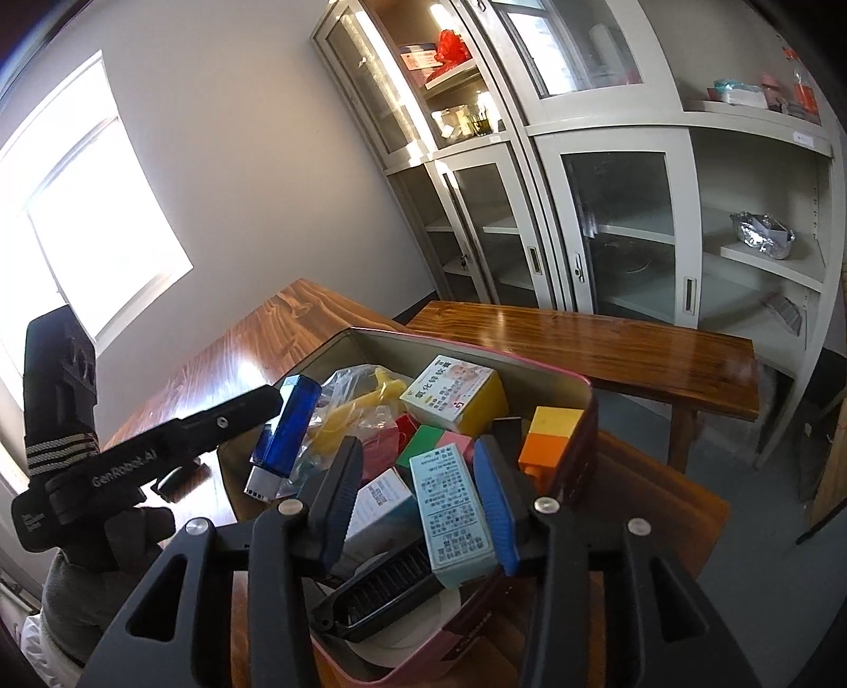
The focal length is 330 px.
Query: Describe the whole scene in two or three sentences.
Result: A container full of small boxes, coloured blocks and other odds and ends sits on a wooden surface, with black gripper fingers reaching over it. Another black gripper on the left holds a blue and white item. Behind them are a wooden bench, a pale cabinet with glass doors and a bright window.
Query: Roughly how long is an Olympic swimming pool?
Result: 50 metres
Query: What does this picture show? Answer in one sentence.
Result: It shows black grippers working over a container of mixed small items in a room with wooden furniture and a glass-fronted cabinet.
Query: What distance separates the yellow-and-white carton @ x=454, y=391 from the camera? In centimeters, please.
Result: 19.9 cm
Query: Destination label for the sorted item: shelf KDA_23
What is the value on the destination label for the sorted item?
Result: KDA_23
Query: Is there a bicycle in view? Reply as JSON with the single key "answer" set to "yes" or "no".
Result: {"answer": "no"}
Query: Do you know how wide the yellow-and-white carton @ x=454, y=391 is? In centimeters, please.
Result: 6.8 cm
